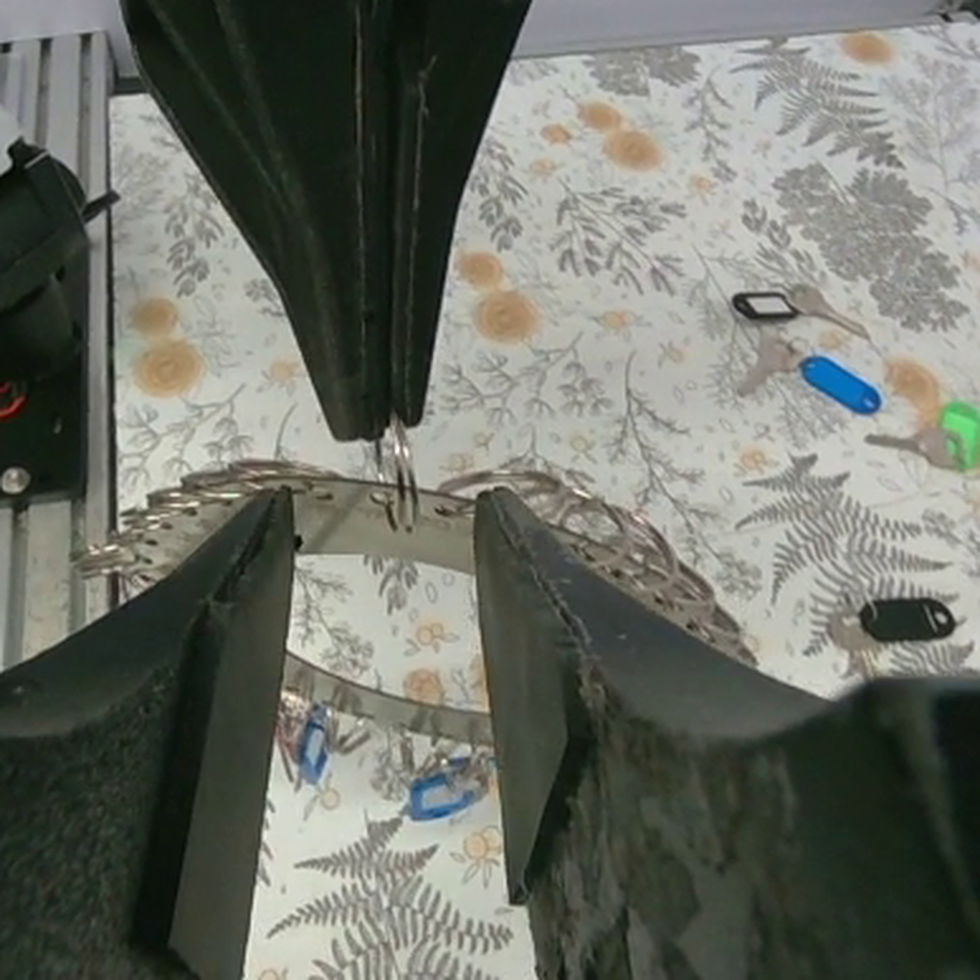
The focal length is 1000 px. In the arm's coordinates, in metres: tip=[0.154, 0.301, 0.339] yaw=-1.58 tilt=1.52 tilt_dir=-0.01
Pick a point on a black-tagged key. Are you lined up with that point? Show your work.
Black-tagged key: pixel (907, 619)
Where the gripper would land if lowered straight down: (378, 906)
Error right in the picture ≈ 0.261 m
Error up in the picture ≈ 0.128 m
Picture right, in the arm's axes = (cos(yaw), sin(yaw)) = (cos(-1.58), sin(-1.58)) = (-0.009, -1.000)
Picture up, in the arm's axes = (-sin(yaw), cos(yaw)) = (1.000, -0.009)
Move = error right · picture right + error up · picture up = 0.261 · (-0.009, -1.000) + 0.128 · (1.000, -0.009) = (0.126, -0.262) m
New position = tip + move = (0.154, 0.301) + (0.126, -0.262) = (0.280, 0.039) m
Distance to move = √(0.126² + (-0.262)²) = 0.291 m
Lined up (within 0.02 m)? 0.291 ≥ 0.02, so no
